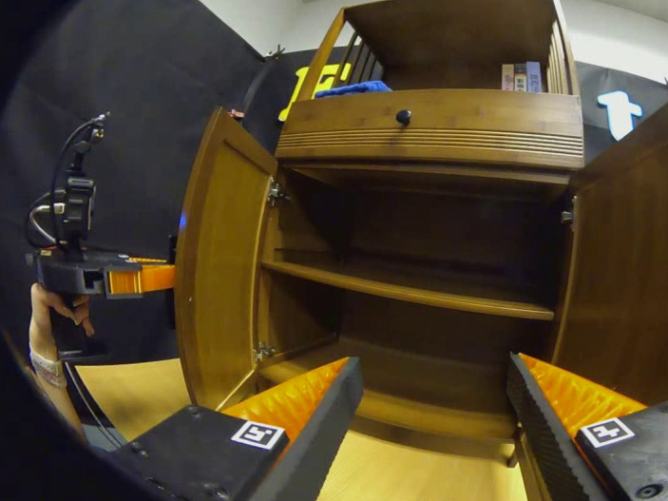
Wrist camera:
In this image, the depth of pixel (518, 56) is roughly 0.63 meters.
The estimated depth of pixel (547, 64) from the camera is 0.59 meters.
The actual distance between pixel (518, 56) and pixel (205, 232) is close to 0.99 meters.
Looking through the camera, pixel (205, 232) is about 0.46 meters away.
Pixel (272, 121) has a depth from the camera of 1.18 meters.
